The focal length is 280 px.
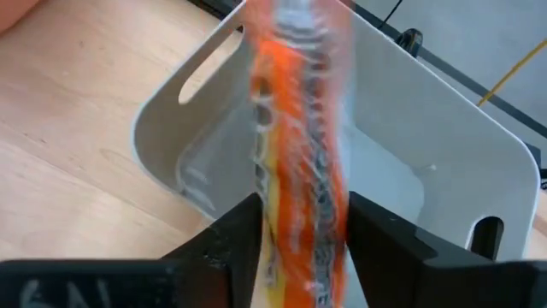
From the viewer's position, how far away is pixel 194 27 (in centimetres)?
21.7

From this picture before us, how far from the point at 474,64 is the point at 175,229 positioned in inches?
75.23

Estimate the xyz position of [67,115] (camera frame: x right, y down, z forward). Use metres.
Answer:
(-0.134, -0.026, 0.177)

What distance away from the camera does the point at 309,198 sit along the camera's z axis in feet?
0.289

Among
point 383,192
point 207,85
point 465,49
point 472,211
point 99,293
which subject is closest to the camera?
point 99,293

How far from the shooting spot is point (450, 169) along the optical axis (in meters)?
0.192

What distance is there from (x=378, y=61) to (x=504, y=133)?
8.3 cm

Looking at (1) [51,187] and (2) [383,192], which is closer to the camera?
(1) [51,187]

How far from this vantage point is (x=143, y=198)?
0.176 meters

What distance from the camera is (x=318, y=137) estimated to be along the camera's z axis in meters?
0.089

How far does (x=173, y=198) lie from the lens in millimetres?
180

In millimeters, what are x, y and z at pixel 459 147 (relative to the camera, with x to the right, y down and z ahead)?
(120, -5, 178)

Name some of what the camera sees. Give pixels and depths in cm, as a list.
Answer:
- white bin (444, 128): 17.4 cm

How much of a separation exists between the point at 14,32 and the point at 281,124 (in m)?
0.210

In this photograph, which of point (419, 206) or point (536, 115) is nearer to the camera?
point (419, 206)

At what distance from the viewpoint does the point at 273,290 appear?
9.2 cm

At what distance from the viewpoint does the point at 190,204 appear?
181 millimetres

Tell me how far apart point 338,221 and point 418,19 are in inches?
71.57
